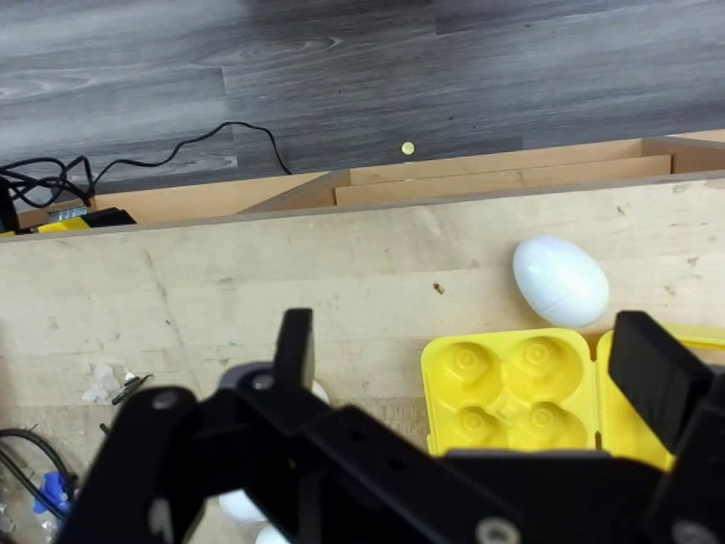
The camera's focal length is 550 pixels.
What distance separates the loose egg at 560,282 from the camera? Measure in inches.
12.5 inches.
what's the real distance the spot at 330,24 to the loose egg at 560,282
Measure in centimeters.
110.3 centimeters.
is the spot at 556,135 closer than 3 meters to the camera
Yes.
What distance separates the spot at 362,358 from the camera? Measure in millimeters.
394 millimeters.
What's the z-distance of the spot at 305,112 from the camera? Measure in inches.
51.5 inches.
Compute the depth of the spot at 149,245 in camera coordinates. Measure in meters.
0.400 meters.
